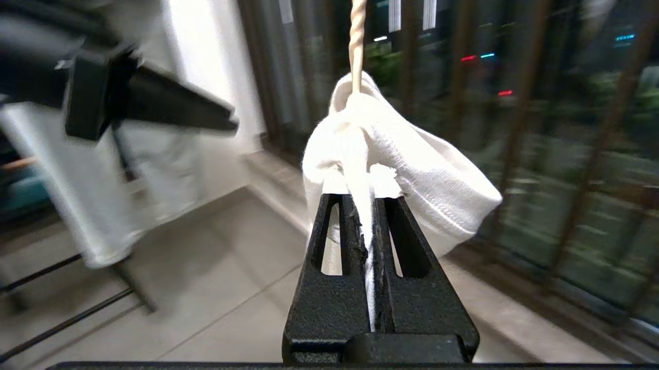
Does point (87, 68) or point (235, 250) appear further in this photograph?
point (235, 250)

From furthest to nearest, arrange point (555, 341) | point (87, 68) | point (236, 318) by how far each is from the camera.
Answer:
point (236, 318) > point (555, 341) > point (87, 68)

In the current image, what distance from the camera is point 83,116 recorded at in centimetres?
21.3

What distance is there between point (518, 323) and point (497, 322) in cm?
4.1

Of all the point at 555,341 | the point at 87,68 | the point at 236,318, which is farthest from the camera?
the point at 236,318

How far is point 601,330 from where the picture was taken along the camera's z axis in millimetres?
621

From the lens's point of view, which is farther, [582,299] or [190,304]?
[190,304]

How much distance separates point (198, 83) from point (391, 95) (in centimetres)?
86.1

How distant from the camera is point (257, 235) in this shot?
4.858ft

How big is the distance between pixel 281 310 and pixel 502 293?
0.696 metres

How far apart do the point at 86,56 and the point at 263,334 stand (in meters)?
1.030

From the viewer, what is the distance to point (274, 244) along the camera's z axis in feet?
4.644

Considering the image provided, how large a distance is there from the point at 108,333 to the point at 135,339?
0.121 meters

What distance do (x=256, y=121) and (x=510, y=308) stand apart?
1.242m

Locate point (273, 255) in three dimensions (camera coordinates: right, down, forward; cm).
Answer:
(-23.6, 28.1, 136.2)

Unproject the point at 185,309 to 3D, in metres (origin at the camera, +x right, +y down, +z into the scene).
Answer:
(-0.521, 0.439, 1.185)

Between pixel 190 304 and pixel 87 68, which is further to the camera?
pixel 190 304

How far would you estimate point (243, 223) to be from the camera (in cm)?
156.4

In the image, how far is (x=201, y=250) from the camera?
1.444 metres

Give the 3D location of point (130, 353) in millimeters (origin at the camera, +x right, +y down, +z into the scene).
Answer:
(-643, 533, 1058)

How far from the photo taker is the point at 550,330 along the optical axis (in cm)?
68.7

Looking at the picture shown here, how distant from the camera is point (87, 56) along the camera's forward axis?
0.201m

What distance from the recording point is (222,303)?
118.9cm
